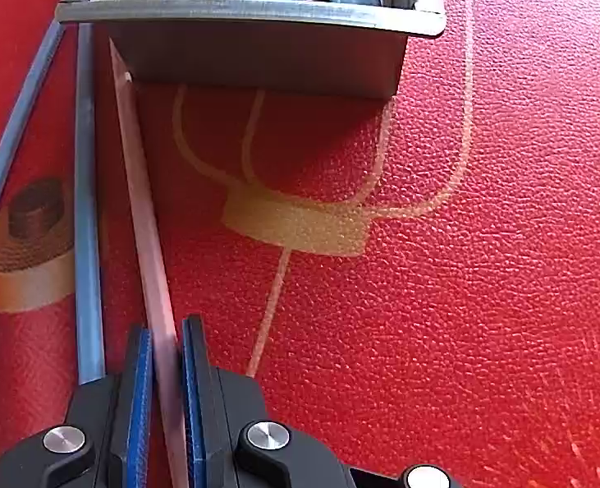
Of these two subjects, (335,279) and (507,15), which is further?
(507,15)

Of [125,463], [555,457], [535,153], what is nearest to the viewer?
[125,463]

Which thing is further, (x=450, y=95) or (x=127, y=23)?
(x=450, y=95)

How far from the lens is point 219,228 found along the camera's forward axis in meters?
0.135

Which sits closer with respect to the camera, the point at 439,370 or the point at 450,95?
the point at 439,370

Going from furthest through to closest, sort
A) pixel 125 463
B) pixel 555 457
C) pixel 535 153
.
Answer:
pixel 535 153 > pixel 555 457 > pixel 125 463

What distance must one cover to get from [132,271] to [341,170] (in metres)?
0.063

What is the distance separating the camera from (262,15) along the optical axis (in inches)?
4.18

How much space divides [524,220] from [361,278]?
0.051 m

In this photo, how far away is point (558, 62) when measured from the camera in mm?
149

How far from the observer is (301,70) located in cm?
13.4

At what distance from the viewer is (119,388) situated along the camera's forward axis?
0.294 ft

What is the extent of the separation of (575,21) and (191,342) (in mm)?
170

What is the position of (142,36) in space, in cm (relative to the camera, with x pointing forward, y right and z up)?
(12.4, -4.0, 5.6)

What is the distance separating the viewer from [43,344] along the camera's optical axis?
12.6cm

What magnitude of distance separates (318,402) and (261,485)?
48 mm

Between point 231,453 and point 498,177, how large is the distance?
0.342 ft

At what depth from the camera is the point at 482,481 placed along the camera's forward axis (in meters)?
0.115

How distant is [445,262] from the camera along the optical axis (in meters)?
0.131

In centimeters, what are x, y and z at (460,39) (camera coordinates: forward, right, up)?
(15.2, 5.6, 6.4)

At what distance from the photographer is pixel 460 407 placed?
0.396 feet

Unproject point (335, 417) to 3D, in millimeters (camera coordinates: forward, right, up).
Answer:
(121, 10, -42)

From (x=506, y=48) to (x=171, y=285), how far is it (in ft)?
0.426
